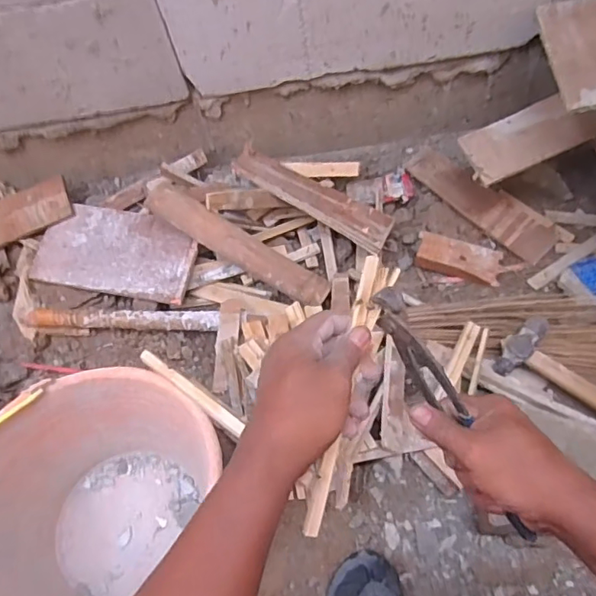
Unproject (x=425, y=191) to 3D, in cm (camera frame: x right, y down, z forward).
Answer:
(25.6, -21.2, 110.5)

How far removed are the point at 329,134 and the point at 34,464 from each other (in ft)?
2.625

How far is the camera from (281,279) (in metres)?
0.963

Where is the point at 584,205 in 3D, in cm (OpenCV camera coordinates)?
(56.9, -18.3, 109.0)

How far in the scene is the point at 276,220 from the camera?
1080mm

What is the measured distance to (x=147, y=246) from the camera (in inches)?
40.58

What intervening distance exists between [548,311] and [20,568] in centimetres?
88.1

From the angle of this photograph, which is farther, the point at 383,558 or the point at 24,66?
the point at 24,66

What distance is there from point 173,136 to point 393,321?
835mm

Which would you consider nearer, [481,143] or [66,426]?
[66,426]

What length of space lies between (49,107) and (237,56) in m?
0.366

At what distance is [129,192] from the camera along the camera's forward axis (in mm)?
1125

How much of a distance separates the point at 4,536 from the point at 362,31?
0.922 meters

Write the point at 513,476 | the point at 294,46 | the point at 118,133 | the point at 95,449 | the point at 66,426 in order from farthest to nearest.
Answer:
the point at 118,133
the point at 294,46
the point at 95,449
the point at 66,426
the point at 513,476

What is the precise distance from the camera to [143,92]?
102.6 centimetres

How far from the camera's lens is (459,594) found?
2.426ft

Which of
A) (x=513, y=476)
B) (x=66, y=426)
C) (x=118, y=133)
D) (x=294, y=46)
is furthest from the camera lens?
(x=118, y=133)

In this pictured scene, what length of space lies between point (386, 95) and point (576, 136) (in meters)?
0.350

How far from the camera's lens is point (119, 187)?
3.865ft

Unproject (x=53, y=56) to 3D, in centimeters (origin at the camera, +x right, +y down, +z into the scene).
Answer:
(-41.5, -41.0, 95.0)

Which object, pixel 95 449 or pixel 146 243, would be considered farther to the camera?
pixel 146 243

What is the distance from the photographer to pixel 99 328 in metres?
1.020

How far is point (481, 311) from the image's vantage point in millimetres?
946
